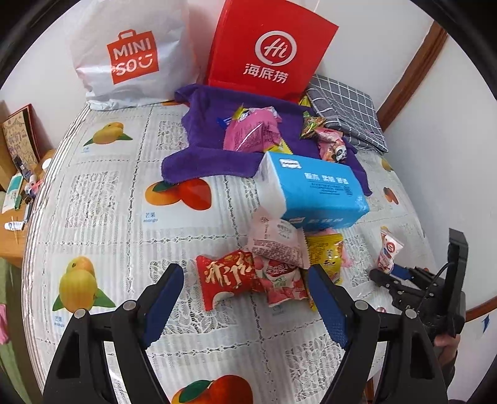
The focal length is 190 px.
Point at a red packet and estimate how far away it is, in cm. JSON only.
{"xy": [226, 273], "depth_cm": 17.3}
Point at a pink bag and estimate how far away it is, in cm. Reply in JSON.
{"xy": [251, 133], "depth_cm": 24.9}
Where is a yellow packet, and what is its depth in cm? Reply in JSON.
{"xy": [323, 252], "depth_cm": 19.3}
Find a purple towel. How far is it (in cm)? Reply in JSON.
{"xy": [211, 149], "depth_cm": 22.9}
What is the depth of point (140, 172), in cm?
22.3
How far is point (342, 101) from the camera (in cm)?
45.9
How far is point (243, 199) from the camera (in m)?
0.251
